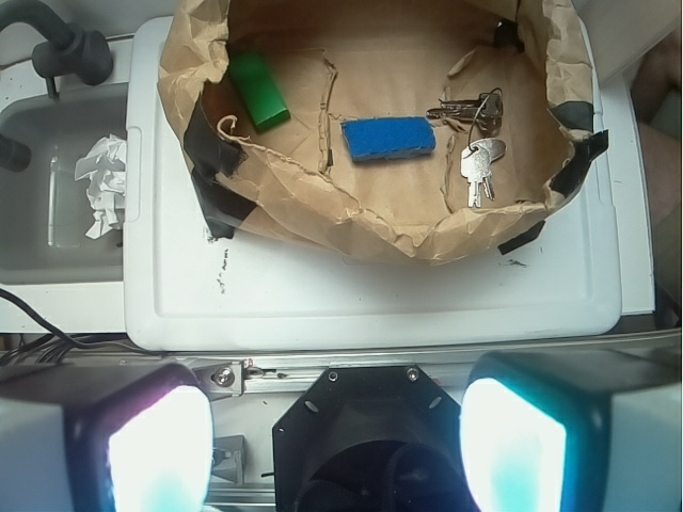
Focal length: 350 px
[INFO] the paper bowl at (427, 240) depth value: 180 mm
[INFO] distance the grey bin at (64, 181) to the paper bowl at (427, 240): 328 mm
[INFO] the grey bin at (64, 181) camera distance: 312 mm
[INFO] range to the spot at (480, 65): 288 mm
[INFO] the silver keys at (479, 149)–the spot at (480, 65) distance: 74 mm
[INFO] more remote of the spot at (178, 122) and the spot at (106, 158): The spot at (106, 158)
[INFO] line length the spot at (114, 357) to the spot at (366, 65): 328 mm
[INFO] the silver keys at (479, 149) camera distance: 287 mm
